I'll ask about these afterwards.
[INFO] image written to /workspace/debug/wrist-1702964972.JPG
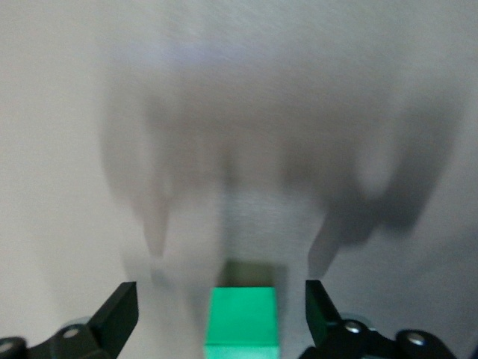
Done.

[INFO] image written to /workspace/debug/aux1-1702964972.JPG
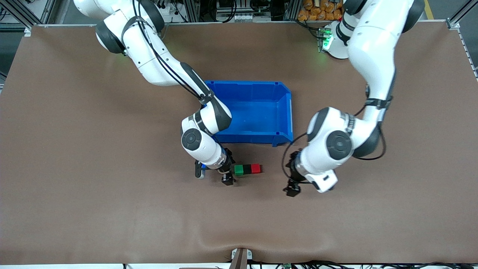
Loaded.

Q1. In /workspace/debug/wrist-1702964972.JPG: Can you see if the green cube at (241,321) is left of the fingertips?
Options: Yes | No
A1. No

